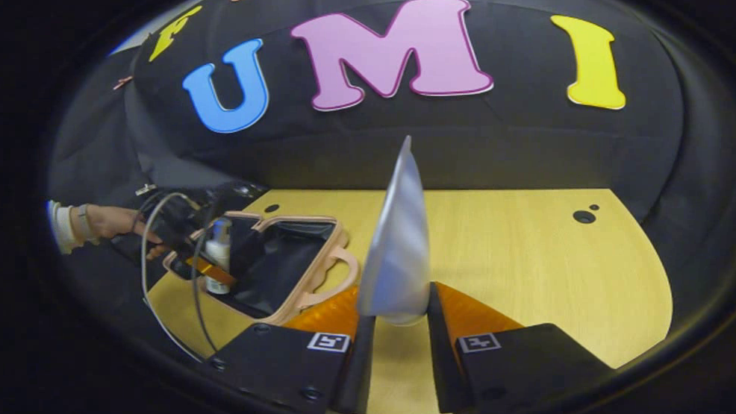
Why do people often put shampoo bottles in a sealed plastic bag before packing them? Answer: So that if a bottle leaks, the shampoo won't get on the other things in the luggage.
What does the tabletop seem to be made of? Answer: Light-coloured wood
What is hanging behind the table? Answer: A black cloth backdrop with big colourful letters hangs behind the table.
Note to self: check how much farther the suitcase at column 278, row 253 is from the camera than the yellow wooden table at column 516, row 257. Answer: Around 15.3 centimeters.
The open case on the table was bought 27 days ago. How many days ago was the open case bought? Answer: 27 days ago
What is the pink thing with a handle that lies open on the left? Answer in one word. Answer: Case
